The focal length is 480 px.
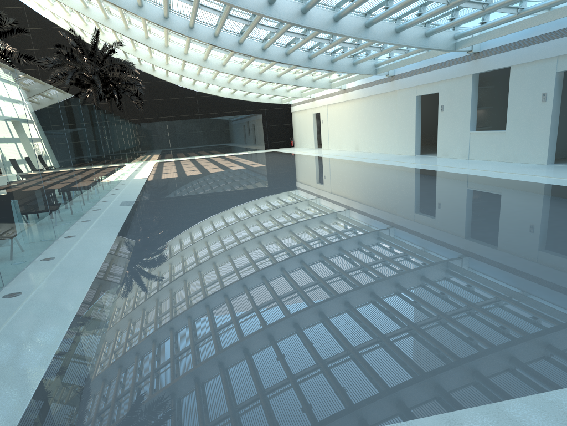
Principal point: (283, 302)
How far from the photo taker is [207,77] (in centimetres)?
2997

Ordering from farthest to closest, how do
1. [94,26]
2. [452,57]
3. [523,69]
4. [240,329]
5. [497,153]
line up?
1. [94,26]
2. [452,57]
3. [497,153]
4. [523,69]
5. [240,329]

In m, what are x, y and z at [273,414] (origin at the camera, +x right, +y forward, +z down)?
(-0.06, 2.75, 0.63)

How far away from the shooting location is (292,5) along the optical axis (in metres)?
13.4

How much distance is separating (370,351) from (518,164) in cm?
1256

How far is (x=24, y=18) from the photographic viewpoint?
3236 cm

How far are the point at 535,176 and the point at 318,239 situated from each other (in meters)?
7.10

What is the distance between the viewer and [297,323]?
13.1 feet

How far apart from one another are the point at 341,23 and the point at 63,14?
21.3 metres

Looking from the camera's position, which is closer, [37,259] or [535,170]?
[37,259]

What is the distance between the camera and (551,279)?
4.51m

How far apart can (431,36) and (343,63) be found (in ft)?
20.0

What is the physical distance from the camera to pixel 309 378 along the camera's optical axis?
3110mm

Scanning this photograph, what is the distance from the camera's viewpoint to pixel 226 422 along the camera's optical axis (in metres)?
2.70

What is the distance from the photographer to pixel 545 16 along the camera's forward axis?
11167mm

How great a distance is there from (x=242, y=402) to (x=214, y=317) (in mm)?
1507

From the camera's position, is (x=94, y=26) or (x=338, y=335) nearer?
(x=338, y=335)

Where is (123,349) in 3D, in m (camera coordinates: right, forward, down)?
(-1.25, 3.78, 0.36)

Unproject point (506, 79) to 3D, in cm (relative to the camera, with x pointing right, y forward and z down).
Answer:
(799, 1730, -801)

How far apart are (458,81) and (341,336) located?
15672 mm

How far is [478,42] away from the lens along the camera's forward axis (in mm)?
13630

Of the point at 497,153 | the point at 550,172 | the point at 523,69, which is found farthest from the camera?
the point at 497,153

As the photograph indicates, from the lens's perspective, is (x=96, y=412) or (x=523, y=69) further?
(x=523, y=69)
